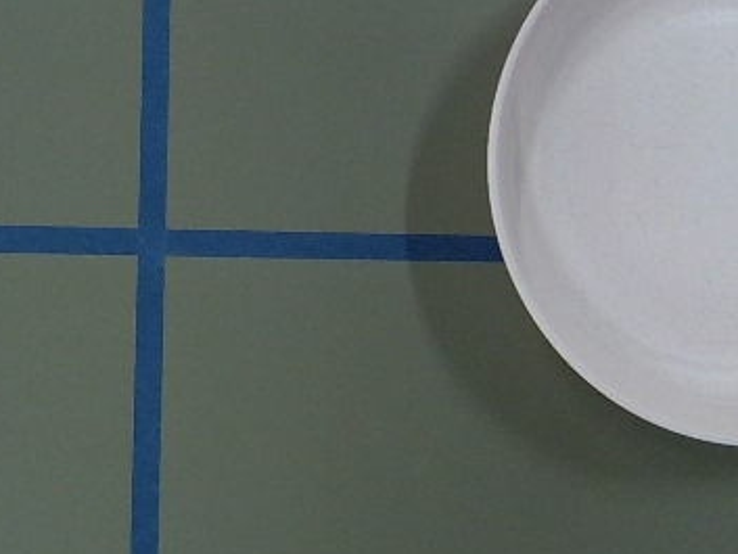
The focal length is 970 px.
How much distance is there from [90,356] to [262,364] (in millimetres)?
63

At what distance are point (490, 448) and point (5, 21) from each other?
238mm

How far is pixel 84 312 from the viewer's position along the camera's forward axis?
344mm

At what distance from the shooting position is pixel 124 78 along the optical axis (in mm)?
348

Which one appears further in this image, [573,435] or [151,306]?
[573,435]

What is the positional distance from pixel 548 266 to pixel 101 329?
6.45 inches

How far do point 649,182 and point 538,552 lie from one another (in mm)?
144

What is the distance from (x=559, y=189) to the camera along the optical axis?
367mm

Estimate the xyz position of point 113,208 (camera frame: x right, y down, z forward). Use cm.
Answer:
(-9.3, -2.5, 34.7)

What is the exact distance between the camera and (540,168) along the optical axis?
365 millimetres

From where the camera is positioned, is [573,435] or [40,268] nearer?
[40,268]

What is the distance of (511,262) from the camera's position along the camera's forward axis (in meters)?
0.340

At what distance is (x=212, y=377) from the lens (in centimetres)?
35.3

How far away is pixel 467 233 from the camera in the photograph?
36.9cm

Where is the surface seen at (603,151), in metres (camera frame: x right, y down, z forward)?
(0.086, -0.046, 0.371)

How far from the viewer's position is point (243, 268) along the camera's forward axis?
1.165 feet

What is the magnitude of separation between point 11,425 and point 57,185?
89 millimetres

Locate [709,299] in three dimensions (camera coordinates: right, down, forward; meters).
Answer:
(0.125, 0.008, 0.378)

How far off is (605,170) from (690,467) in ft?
0.383

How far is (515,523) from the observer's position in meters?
0.372
